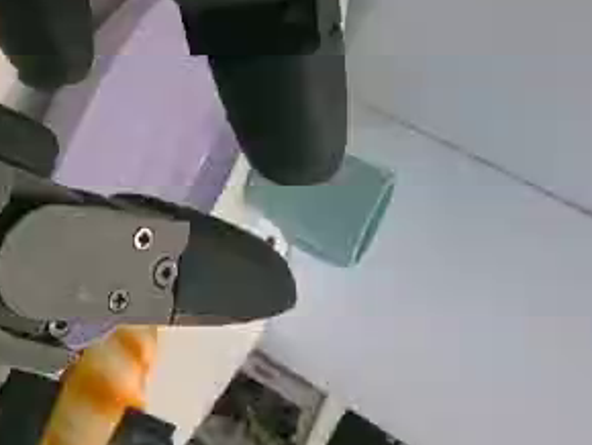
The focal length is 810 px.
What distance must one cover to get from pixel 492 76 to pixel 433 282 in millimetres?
254

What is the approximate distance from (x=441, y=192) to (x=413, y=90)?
10.7cm

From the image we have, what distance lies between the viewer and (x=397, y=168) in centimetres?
77.7

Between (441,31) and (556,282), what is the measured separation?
0.840 ft

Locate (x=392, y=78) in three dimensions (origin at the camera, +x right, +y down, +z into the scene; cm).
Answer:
(8.5, -12.9, 71.8)

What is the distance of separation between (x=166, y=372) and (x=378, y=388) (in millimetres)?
373

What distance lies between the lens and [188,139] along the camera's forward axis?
18.36 inches

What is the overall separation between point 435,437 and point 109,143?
72.7 cm

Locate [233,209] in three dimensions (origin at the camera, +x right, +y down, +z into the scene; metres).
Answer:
(-0.051, -0.012, 0.654)

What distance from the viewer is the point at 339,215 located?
625mm

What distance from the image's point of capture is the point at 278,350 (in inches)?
42.12

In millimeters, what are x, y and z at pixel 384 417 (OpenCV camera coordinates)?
(105, 235, 1029)

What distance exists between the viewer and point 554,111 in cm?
65.4

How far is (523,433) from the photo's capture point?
0.904 meters

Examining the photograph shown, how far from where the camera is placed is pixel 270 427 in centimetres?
300.1

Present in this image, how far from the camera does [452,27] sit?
0.654 m

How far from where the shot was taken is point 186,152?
0.470 metres
